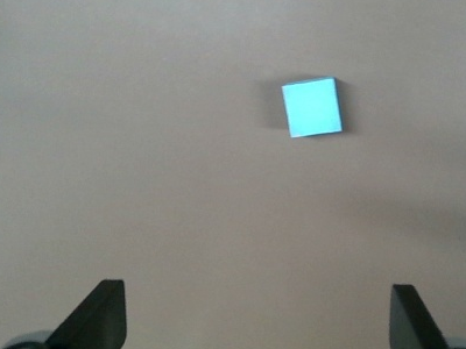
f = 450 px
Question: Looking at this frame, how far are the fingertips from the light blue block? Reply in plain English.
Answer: I'd put it at 0.366 m.

